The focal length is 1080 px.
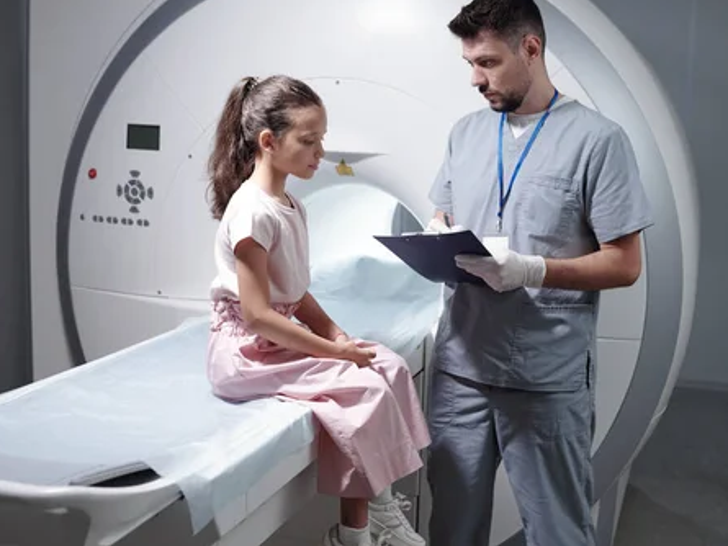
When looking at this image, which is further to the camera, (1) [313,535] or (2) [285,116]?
(1) [313,535]

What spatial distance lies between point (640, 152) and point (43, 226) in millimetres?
1318

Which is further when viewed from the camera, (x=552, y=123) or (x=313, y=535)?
(x=313, y=535)

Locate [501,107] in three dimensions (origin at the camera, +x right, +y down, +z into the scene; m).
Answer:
(0.22, -0.26, 1.72)

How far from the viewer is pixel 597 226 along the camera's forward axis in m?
1.68

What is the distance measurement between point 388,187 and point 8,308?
5.25 ft

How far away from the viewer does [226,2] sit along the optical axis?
2200 mm

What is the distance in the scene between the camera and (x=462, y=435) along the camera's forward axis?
5.84ft

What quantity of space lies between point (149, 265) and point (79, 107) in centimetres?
39

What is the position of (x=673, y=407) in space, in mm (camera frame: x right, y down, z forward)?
(1031, 450, 3662)

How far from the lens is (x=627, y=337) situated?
80.5 inches

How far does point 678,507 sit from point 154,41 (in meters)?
1.73

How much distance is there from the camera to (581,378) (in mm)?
1732

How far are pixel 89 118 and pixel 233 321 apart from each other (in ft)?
3.04

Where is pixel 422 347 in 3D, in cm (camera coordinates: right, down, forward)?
(11, 14, 202)

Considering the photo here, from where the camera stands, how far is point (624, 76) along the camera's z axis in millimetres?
2011

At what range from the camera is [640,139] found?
200 centimetres

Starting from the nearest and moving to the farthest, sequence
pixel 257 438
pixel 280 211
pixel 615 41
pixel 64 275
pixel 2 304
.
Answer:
pixel 257 438
pixel 280 211
pixel 615 41
pixel 64 275
pixel 2 304

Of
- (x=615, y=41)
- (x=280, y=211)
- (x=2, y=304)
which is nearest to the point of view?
(x=280, y=211)

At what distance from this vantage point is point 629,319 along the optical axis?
2.04 metres

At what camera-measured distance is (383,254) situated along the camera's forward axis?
247 cm

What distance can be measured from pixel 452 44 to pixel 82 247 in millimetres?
943

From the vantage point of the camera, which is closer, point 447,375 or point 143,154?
point 447,375
